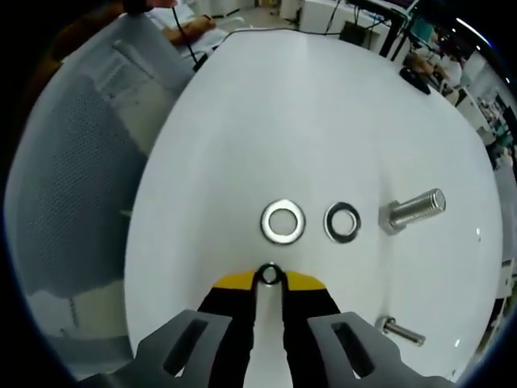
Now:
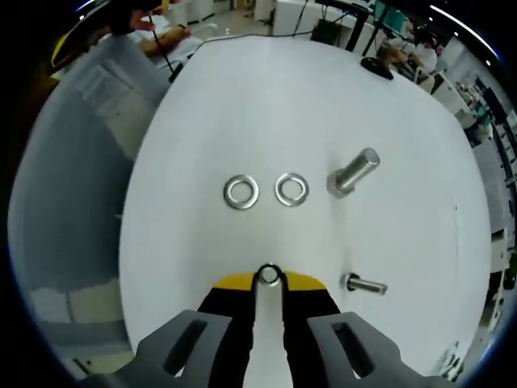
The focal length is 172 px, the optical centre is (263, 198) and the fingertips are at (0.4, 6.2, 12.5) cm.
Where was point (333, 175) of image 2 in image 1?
[386, 208]
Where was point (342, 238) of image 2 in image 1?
[386, 280]
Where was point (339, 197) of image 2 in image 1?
[390, 234]
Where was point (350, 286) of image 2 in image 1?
[386, 330]
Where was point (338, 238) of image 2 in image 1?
[383, 279]
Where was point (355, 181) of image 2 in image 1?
[412, 220]
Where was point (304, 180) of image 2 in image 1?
[355, 212]
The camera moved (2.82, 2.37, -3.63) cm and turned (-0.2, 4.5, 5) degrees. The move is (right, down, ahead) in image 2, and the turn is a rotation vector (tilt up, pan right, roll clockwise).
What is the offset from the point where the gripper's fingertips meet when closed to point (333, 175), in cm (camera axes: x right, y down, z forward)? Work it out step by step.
Match in image 1: (386, 208)
Lens distortion: too large to triangulate
Depth by eye ≈ 17.5 cm
Right of the camera ≈ 7.6 cm
Down from the camera ≈ -2.5 cm
Offset = (right, down, depth) - fingertips = (7.6, -2.5, 17.5) - (0.4, 6.2, 12.5) = (7.2, -8.7, 5.0) cm
Between the fingers? no
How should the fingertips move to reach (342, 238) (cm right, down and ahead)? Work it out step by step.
Match in image 1: (386, 280)
Lens distortion: too large to triangulate
Depth by eye ≈ 16.2 cm
Right of the camera ≈ 8.2 cm
Down from the camera ≈ 4.2 cm
Offset = (right, down, depth) - fingertips = (8.2, 4.2, 16.2) - (0.4, 6.2, 12.5) = (7.8, -2.0, 3.7) cm
Between the fingers? no
